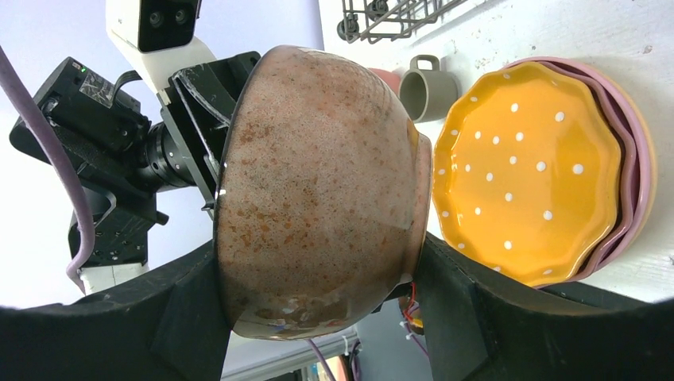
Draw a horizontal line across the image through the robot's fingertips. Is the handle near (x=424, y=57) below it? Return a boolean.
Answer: False.
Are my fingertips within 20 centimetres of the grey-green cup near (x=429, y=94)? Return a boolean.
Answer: False
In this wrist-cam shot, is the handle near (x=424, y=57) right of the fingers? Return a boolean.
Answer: True
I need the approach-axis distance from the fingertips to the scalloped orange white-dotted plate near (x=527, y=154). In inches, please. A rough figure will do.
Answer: 5 inches.
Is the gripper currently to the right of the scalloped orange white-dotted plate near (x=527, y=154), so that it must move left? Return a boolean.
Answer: False
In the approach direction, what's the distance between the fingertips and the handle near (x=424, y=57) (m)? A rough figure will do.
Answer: 0.32 metres.
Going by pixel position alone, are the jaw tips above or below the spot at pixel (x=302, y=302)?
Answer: Above.
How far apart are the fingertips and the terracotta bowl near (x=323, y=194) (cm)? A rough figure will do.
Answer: 5 centimetres.
